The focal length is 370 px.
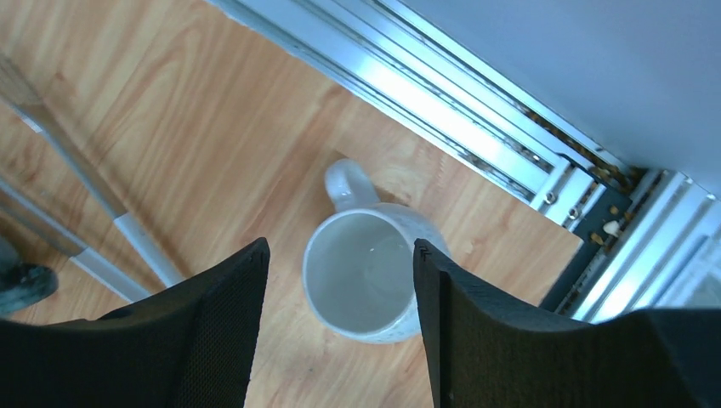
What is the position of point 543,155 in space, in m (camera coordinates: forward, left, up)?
(0.328, -0.168, 0.041)

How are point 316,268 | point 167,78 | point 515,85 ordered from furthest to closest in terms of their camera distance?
point 515,85 → point 167,78 → point 316,268

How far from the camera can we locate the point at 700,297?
13.58 inches

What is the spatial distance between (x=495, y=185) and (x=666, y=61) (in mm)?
138

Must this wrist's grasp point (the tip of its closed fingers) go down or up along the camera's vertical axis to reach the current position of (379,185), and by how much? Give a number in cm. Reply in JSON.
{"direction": "up", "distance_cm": 3.3}

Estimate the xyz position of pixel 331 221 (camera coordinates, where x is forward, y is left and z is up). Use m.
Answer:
(0.231, 0.016, -0.012)

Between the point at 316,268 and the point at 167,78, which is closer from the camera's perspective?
the point at 316,268

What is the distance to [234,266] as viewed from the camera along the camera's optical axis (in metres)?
0.109

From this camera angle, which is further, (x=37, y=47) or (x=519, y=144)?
(x=519, y=144)

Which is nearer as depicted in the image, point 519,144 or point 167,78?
point 167,78

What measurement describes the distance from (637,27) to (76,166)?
360 millimetres

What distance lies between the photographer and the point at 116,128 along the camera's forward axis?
271 mm

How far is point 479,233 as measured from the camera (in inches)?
12.36

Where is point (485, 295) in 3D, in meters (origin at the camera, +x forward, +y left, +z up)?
(0.089, -0.032, -0.023)

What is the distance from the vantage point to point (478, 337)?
7.3cm

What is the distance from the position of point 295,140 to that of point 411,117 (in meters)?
0.097

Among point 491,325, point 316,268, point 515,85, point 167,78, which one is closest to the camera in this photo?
point 491,325

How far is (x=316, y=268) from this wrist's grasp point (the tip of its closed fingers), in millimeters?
101

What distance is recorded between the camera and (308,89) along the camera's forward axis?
0.278 m

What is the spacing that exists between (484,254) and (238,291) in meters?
0.257

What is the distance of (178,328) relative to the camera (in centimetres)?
7.3

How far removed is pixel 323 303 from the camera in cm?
23.8

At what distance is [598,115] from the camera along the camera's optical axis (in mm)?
289

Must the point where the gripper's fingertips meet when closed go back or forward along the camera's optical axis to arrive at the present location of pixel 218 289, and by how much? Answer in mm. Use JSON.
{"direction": "back", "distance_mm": 56}

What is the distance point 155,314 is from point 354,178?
202mm

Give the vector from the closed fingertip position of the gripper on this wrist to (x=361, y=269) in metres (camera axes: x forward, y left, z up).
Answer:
(0.146, -0.010, -0.035)
